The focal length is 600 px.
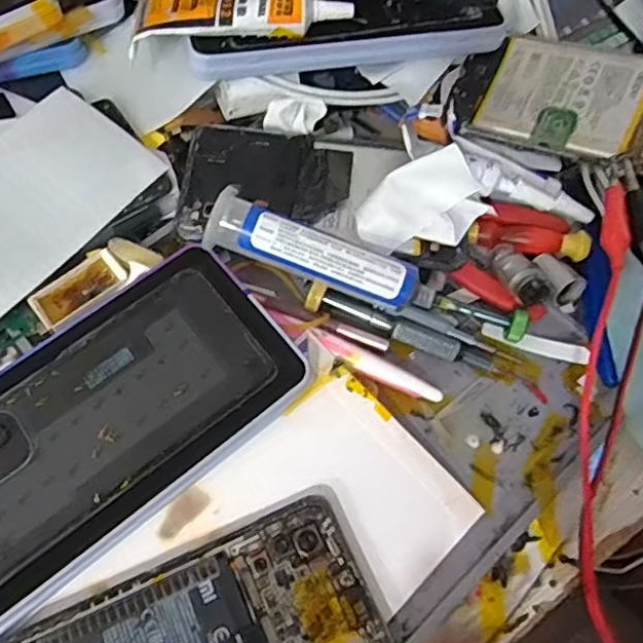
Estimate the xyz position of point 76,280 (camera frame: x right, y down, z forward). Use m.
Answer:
(-0.127, -0.021, 0.301)

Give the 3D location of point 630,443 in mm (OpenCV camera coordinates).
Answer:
(152, 60, 310)

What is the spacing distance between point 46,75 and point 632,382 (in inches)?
14.62

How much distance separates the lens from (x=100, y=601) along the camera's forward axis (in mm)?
247

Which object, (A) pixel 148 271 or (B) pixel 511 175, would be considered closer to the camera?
(A) pixel 148 271

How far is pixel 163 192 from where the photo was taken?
1.070 feet

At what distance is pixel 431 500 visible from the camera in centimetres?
28.5

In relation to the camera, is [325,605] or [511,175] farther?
[511,175]

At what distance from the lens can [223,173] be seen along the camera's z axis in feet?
1.086

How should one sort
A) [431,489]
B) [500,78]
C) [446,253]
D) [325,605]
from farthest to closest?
[500,78], [446,253], [431,489], [325,605]

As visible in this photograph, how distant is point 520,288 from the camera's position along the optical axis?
315mm

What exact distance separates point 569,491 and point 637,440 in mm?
46

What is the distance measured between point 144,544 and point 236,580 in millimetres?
45

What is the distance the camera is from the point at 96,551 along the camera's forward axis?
0.845 ft

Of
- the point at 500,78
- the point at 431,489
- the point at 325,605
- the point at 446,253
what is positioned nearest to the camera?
the point at 325,605

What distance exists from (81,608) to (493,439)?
0.670 ft

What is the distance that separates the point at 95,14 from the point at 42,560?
1.000 feet

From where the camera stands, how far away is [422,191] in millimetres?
318

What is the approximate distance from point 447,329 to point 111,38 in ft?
0.890

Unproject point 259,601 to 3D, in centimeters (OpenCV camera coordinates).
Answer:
(-2.7, 11.9, 25.5)

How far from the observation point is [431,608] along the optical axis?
273 millimetres

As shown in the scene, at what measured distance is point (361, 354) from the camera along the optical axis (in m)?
0.303

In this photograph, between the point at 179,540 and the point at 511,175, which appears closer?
the point at 179,540
